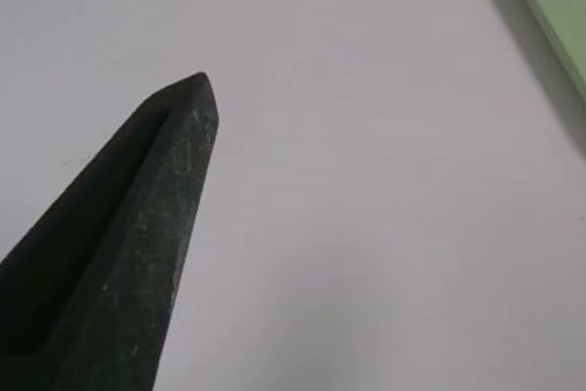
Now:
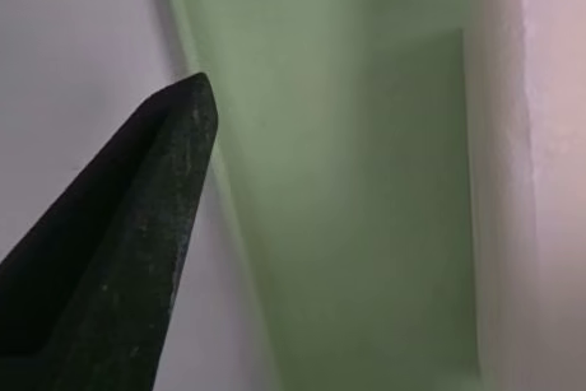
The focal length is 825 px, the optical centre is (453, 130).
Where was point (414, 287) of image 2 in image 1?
out of view
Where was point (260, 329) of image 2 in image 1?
out of view
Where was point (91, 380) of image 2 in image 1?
on the gripper
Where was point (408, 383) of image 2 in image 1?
out of view
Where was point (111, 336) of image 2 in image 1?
on the gripper
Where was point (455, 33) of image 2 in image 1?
out of view
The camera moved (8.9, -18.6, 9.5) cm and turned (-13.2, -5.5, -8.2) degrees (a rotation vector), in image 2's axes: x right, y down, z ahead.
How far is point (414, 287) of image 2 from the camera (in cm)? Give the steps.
Same point in image 1: out of view, so can't triangulate
Depth ≈ 18.3 cm
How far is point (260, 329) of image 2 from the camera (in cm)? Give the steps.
Same point in image 1: out of view, so can't triangulate
Depth ≈ 18.2 cm
